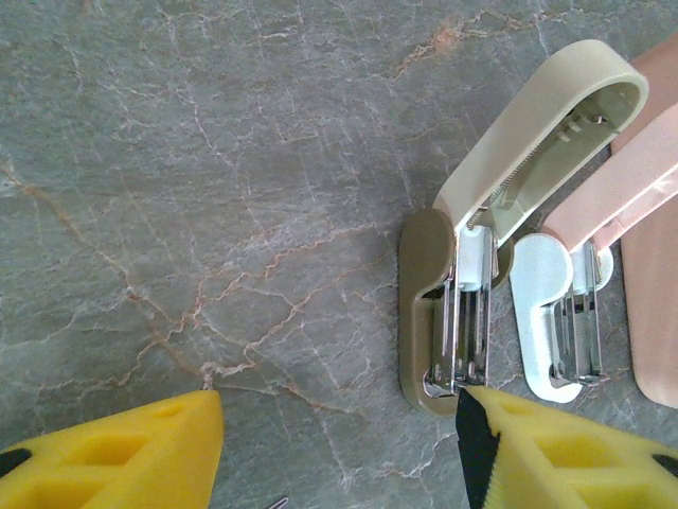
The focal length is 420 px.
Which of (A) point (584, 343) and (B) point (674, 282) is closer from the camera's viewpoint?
(A) point (584, 343)

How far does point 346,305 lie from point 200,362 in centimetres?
4.7

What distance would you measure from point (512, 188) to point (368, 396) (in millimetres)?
78

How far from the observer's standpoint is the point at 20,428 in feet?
0.303

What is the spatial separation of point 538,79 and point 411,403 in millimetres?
100

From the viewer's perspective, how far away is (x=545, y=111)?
98 millimetres

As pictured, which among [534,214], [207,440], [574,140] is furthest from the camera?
[534,214]

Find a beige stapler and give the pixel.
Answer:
(450, 329)

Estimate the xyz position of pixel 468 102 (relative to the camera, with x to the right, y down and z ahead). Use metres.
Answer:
(0.055, -0.062, 0.168)

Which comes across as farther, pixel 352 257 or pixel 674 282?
pixel 674 282

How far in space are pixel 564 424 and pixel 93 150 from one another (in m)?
0.121

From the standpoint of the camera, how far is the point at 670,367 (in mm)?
184

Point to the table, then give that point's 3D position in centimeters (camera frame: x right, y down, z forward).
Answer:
[211, 159], at (-3.5, -2.7, 11.9)

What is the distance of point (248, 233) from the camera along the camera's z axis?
12.1cm

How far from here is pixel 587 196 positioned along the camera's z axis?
0.138 meters

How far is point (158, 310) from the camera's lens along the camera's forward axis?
108 mm

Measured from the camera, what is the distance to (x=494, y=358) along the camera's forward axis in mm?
157

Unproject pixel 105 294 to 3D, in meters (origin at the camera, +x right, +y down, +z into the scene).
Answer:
(-0.057, 0.010, 0.103)

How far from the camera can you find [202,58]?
0.121 metres
